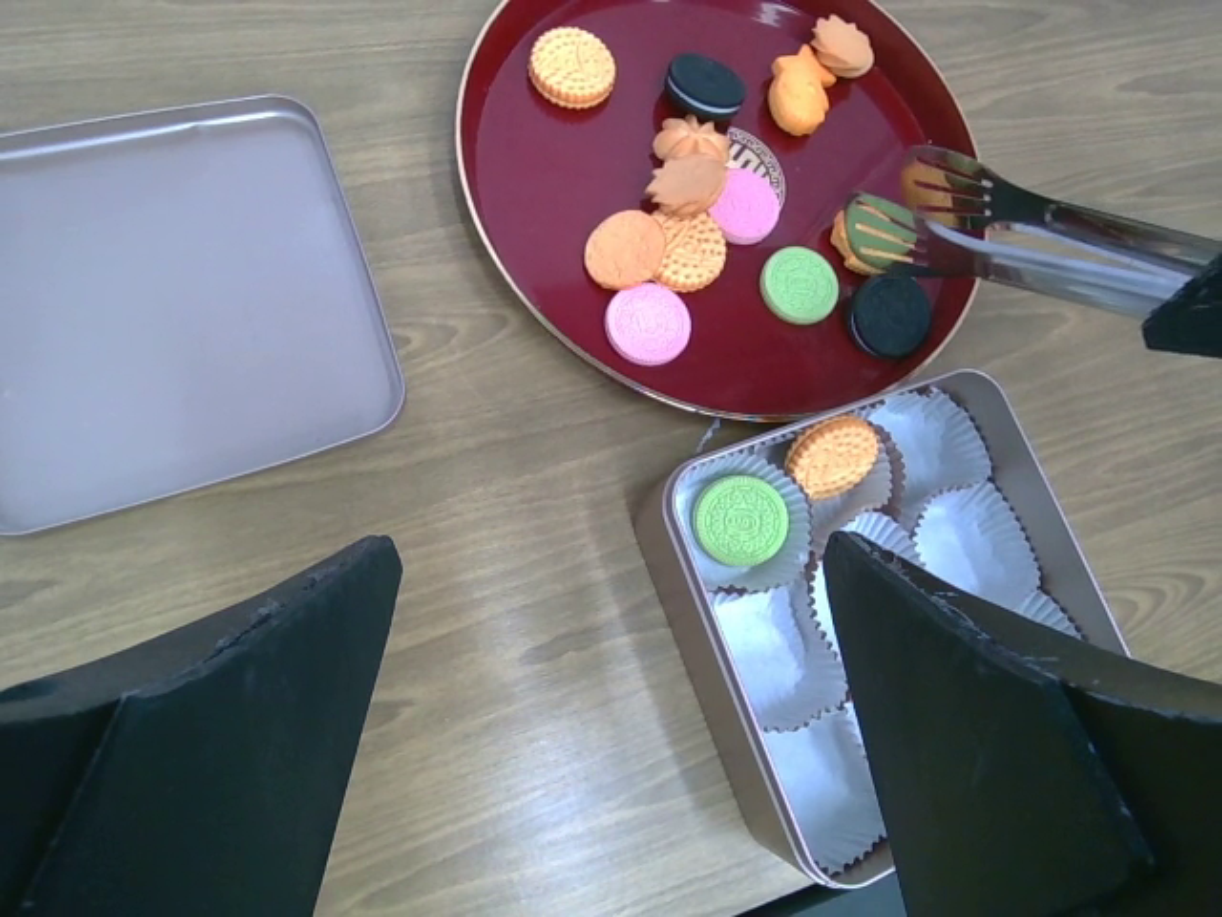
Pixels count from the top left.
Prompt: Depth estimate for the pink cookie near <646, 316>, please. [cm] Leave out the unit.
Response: 38.0

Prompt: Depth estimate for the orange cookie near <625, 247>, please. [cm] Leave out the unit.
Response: 38.1

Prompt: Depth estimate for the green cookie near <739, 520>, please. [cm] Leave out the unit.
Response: 35.6

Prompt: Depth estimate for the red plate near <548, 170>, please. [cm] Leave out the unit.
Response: 39.7

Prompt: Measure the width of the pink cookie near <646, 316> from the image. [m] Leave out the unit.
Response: 0.044

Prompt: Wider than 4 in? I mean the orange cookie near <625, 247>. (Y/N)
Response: N

